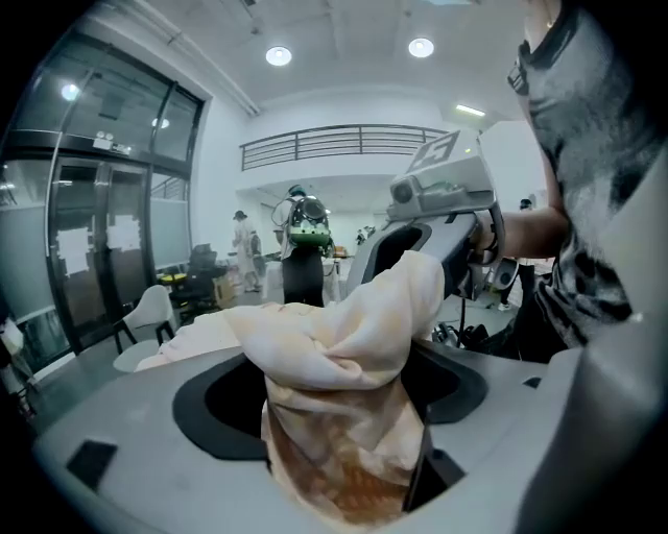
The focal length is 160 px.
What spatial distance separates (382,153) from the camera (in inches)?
117.09

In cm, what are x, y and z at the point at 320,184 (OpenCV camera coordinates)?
(-43.9, -208.6, 368.6)

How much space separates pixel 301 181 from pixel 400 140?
8.229 ft

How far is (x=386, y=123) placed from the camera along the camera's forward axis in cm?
280.4

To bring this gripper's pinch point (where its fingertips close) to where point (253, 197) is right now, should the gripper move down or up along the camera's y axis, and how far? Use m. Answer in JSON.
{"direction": "up", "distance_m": 2.075}

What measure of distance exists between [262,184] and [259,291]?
2.537 m

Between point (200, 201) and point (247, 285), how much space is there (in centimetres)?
198.1

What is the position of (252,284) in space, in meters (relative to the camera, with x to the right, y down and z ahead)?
(-1.797, 0.364, 3.035)

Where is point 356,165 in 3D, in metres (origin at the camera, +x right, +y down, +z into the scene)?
(0.392, -2.218, 3.081)

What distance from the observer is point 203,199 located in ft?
8.091

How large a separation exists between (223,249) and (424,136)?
5.357 meters

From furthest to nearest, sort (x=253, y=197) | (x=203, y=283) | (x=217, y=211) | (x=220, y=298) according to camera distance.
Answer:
1. (x=253, y=197)
2. (x=217, y=211)
3. (x=220, y=298)
4. (x=203, y=283)

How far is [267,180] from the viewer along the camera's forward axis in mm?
3312

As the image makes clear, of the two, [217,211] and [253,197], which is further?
[253,197]

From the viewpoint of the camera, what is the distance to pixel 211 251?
2045 millimetres

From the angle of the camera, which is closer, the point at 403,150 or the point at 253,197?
the point at 403,150

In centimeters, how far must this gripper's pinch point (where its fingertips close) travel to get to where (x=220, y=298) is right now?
303.9

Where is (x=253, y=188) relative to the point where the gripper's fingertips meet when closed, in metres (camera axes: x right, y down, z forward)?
(-2.127, -2.011, 3.296)

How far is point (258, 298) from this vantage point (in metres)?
2.634

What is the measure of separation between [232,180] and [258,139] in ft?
4.235

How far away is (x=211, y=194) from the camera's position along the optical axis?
2.655 m

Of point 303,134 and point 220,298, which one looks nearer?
point 220,298

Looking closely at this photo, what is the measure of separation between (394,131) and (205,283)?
4729 millimetres

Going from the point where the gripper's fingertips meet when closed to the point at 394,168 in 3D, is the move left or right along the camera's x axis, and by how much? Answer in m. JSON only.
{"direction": "right", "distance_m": 1.206}

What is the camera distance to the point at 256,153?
324.0 cm

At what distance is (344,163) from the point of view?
3.096m

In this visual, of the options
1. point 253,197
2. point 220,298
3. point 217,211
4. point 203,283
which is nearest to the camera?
point 203,283
